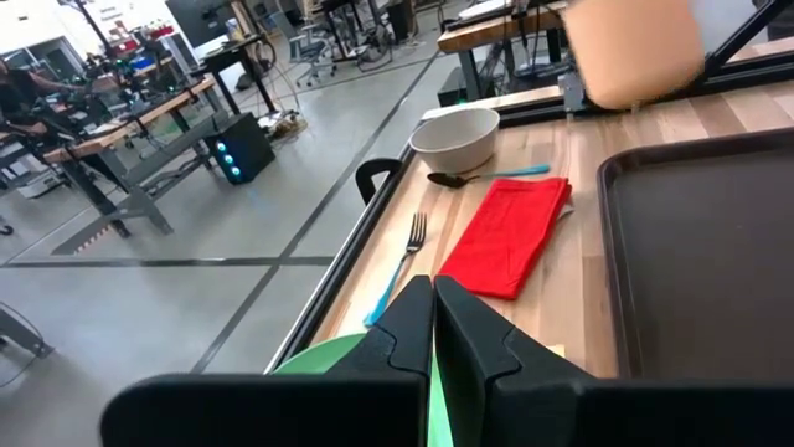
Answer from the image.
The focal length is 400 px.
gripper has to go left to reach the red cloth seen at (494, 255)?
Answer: no
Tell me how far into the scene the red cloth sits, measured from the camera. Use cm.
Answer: 51.8
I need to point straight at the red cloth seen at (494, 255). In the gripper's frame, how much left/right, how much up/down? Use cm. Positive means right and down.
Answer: 10.9, 15.5
